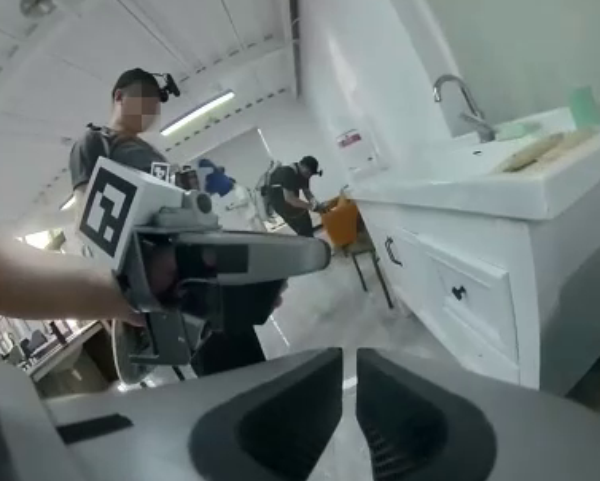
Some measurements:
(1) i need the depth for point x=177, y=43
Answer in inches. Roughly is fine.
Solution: Its depth is about 84 inches.
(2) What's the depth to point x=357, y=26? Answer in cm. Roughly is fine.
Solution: The depth is 117 centimetres.
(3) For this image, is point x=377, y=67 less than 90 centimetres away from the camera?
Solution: no
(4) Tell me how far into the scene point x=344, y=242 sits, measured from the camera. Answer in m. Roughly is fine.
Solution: Estimated at 2.76 metres.
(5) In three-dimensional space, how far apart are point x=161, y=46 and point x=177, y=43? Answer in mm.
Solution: approx 179 millimetres
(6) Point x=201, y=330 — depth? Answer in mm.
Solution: Looks like 198 millimetres.
